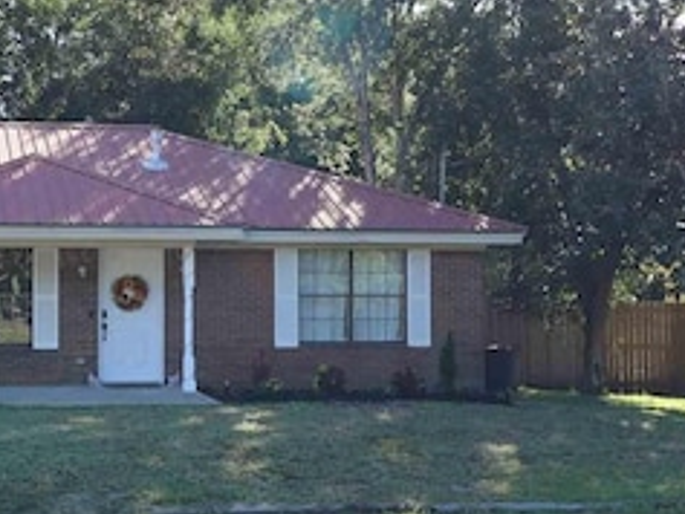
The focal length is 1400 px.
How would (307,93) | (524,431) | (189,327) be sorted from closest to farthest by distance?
(524,431)
(189,327)
(307,93)

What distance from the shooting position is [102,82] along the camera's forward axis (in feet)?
113

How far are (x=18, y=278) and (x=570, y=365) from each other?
12.4m

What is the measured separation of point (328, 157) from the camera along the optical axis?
4329cm

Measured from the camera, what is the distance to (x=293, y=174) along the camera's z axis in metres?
25.2

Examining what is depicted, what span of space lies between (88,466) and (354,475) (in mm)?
2509

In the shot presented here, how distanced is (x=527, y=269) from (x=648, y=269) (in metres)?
3.00

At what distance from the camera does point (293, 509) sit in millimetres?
12042

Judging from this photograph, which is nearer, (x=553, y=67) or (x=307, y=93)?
(x=553, y=67)

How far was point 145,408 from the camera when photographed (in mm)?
17647

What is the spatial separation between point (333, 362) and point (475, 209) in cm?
890

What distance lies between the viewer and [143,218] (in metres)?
20.4

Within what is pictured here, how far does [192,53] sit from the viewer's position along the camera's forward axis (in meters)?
34.5

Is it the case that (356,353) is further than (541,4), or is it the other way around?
(541,4)

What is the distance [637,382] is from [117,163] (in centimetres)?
1150

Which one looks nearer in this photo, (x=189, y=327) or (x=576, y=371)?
(x=189, y=327)

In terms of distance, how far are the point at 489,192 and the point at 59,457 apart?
17263mm

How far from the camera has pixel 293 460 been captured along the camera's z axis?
13.8 m

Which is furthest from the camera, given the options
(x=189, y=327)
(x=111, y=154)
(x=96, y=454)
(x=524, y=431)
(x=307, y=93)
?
(x=307, y=93)

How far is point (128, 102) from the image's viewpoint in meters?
34.5

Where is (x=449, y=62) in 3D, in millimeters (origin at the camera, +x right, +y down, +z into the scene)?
(2089, -3895, 28707)

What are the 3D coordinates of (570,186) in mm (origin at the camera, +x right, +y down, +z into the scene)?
(3574, -1117, 23030)

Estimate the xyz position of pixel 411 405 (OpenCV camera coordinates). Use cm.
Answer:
(92, 202, 1928)
